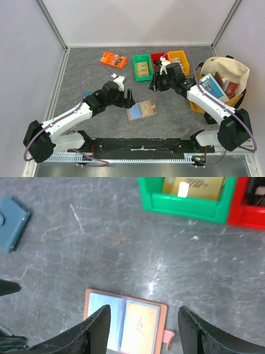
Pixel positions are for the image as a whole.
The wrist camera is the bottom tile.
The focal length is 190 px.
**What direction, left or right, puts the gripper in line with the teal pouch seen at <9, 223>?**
Left.

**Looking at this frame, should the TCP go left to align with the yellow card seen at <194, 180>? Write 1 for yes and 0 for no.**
0

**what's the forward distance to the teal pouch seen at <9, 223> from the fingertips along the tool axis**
About 29.7 cm.

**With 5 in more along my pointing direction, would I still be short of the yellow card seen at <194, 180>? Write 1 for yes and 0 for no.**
1

